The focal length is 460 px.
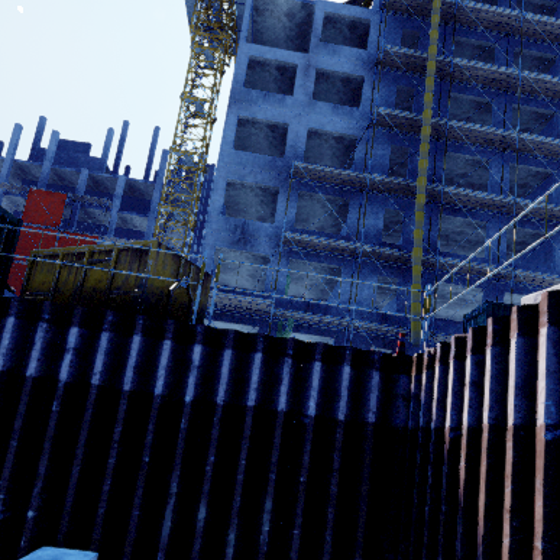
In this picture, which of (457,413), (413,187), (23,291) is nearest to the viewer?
(457,413)

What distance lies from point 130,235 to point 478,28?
130 feet

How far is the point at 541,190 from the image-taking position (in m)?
30.0

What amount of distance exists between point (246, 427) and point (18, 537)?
12.3ft

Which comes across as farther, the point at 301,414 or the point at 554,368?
the point at 301,414

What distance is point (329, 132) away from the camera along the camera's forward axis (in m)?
28.0

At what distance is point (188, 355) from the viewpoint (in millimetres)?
7591

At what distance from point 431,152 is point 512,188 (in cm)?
745

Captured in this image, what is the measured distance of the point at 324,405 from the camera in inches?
296

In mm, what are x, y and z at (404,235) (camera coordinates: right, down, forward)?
(6942, -2316, 26110)

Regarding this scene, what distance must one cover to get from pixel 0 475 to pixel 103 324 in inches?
107

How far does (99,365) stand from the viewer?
7375 mm

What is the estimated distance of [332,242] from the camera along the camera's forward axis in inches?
945

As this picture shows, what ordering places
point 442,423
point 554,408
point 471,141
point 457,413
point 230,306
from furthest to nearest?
point 471,141
point 230,306
point 442,423
point 457,413
point 554,408

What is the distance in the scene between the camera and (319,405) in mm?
7430

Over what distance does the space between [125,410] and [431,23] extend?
2831 centimetres

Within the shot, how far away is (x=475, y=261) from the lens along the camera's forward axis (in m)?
25.9

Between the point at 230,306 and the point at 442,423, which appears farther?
the point at 230,306

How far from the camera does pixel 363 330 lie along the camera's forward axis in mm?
23926

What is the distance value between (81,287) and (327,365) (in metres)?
5.32

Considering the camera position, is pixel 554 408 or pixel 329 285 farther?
pixel 329 285

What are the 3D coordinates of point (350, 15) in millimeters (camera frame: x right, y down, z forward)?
(4375, -15741, 30582)

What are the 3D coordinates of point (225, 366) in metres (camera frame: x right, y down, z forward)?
(-0.89, 1.46, 7.49)
